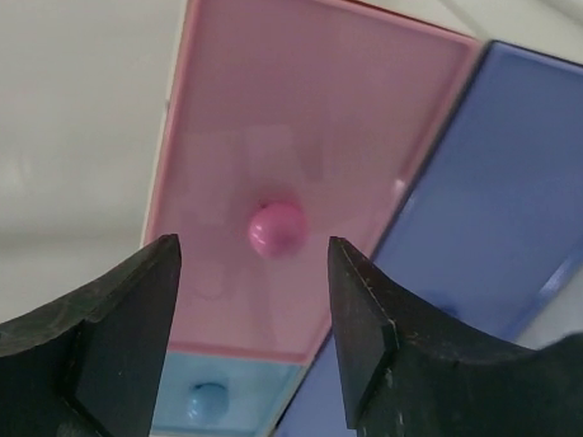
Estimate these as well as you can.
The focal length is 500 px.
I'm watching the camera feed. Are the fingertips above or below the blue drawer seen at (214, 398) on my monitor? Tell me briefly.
The fingertips appear above the blue drawer seen at (214, 398) in the image.

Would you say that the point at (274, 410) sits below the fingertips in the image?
Yes.

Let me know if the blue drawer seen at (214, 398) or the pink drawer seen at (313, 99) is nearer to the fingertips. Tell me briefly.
I'd say the pink drawer.

